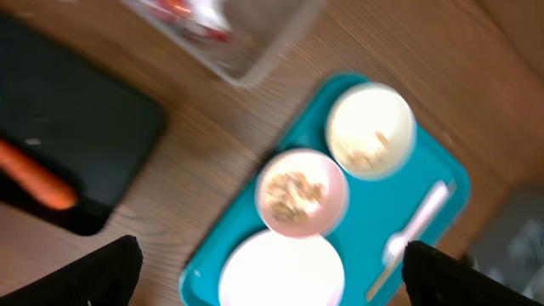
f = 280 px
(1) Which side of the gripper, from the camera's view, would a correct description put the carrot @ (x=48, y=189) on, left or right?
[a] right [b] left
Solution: b
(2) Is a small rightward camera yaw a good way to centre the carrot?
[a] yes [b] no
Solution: b
